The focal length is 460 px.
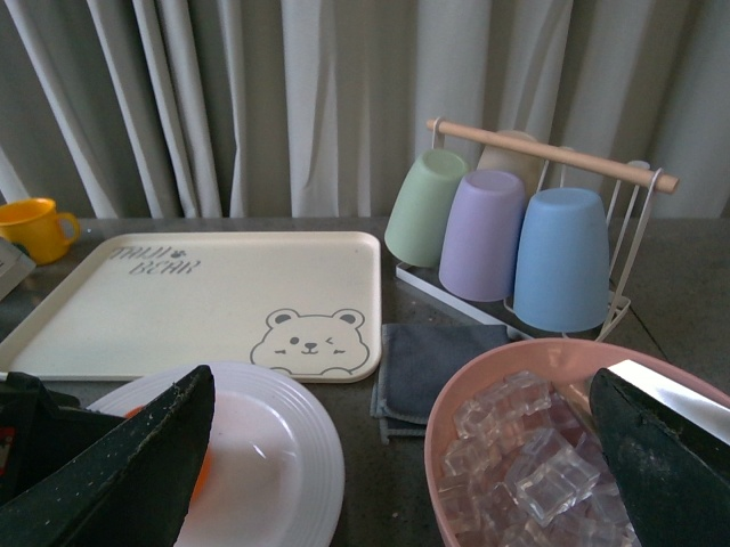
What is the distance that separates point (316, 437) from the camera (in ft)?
1.065

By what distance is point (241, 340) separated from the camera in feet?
1.519

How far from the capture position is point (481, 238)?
1.279 ft

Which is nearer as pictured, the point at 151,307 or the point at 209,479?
the point at 209,479

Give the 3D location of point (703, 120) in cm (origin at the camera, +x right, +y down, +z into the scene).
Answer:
(45.4, -21.4, 60.5)

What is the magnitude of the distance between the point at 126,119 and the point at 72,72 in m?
0.088

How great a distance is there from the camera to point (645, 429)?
0.270 feet

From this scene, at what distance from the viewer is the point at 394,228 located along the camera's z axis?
1.593 feet

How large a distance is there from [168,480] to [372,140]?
1.959 ft

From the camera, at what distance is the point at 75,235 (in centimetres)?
62.5

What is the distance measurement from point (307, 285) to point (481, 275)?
8.66 inches

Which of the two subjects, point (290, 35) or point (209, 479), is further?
point (290, 35)

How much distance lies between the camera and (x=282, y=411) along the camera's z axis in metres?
0.348

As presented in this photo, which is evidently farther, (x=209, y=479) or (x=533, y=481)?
(x=209, y=479)

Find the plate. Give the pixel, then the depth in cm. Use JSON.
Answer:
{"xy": [286, 457], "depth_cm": 32.6}

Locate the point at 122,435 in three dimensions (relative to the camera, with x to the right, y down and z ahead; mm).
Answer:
(-40, 26, 75)

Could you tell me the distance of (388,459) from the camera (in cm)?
34.3

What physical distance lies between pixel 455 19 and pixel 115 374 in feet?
1.706
